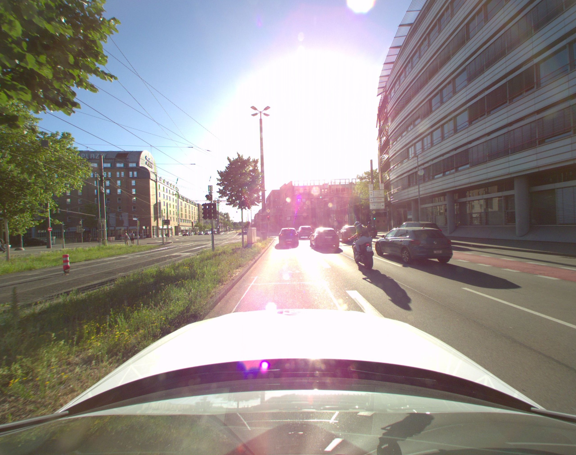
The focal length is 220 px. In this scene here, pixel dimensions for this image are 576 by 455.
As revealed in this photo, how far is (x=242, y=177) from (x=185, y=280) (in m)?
7.80

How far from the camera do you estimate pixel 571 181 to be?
11871 mm

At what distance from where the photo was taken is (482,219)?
1760 centimetres

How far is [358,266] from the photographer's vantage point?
26.4 feet

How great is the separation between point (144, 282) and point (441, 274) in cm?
875

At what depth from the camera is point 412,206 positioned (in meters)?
26.1

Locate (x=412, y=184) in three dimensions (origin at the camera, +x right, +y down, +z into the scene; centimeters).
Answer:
(1485, -503, 2565)

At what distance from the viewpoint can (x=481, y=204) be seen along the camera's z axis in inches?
702

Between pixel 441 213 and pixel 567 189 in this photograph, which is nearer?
pixel 567 189

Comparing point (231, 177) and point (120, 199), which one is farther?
point (120, 199)

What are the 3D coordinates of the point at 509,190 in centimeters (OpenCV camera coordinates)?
(1570, -260, 1516)

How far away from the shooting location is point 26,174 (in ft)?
46.1

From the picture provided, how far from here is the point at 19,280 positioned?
28.0ft

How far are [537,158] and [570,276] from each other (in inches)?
423

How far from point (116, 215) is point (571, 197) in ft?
302

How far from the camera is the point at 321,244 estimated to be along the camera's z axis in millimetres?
14990

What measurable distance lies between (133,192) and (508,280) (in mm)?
87111

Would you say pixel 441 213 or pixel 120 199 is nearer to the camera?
pixel 441 213

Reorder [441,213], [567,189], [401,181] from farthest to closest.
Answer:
1. [401,181]
2. [441,213]
3. [567,189]

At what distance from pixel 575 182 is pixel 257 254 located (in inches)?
701

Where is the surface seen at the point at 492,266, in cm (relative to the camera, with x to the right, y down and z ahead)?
(734, 139, 768)

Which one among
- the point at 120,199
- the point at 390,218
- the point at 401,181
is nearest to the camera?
the point at 401,181

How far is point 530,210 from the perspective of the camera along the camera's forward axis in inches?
555
